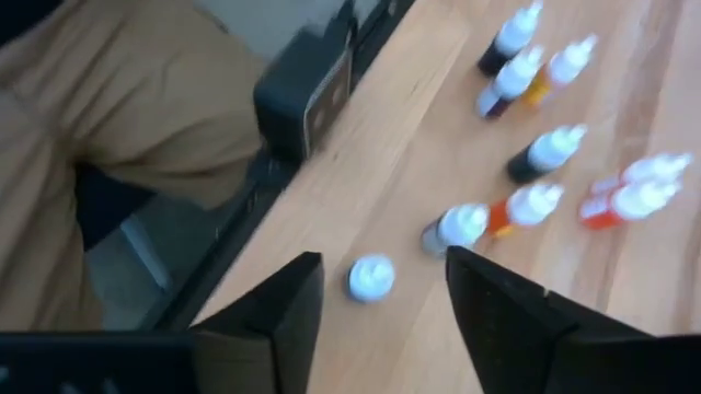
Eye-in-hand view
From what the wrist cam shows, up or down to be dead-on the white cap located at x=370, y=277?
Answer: The answer is down.
